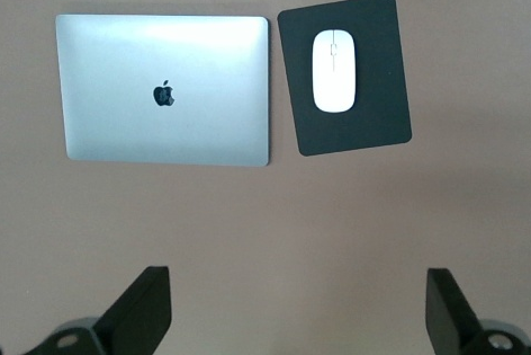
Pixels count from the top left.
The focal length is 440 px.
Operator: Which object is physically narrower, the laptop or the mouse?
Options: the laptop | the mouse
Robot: the mouse
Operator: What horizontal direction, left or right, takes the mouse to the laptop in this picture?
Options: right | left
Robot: left
